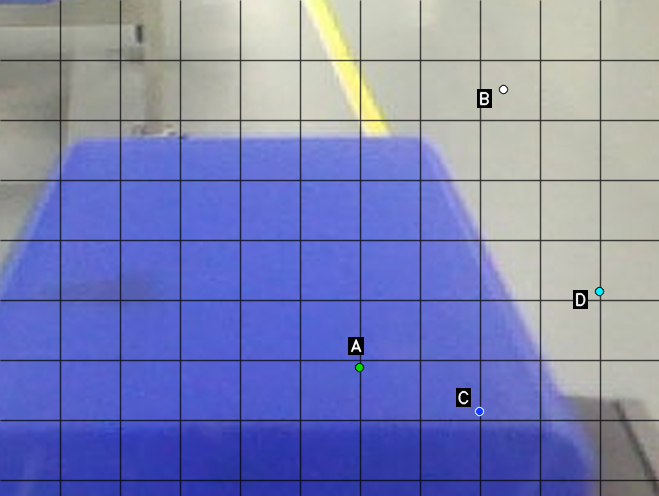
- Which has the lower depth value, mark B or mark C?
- Mark C
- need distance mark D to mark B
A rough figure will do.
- About 36 inches
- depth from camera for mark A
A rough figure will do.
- About 3 inches
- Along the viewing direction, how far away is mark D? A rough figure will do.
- About 84 inches
